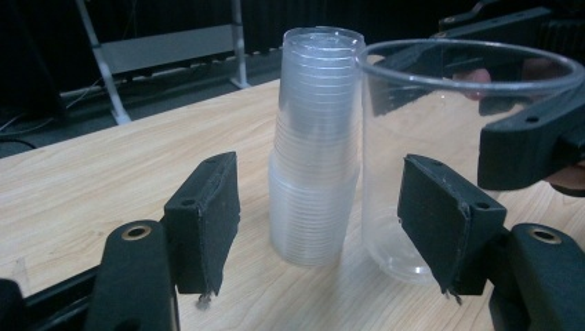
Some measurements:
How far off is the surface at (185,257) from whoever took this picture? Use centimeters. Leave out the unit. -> 7.2
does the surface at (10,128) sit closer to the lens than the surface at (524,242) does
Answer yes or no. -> no
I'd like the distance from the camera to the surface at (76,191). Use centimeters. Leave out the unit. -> 33.1
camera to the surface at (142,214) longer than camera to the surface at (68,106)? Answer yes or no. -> no
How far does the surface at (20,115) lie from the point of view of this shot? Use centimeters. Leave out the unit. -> 149.4
